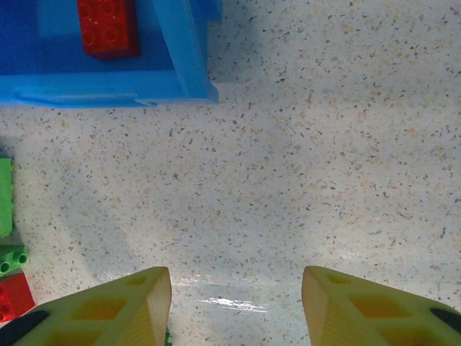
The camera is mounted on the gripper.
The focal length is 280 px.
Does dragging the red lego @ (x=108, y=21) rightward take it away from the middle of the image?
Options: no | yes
no

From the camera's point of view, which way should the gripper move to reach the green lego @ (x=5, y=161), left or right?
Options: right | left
left

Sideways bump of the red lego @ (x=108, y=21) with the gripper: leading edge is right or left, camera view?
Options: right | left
left

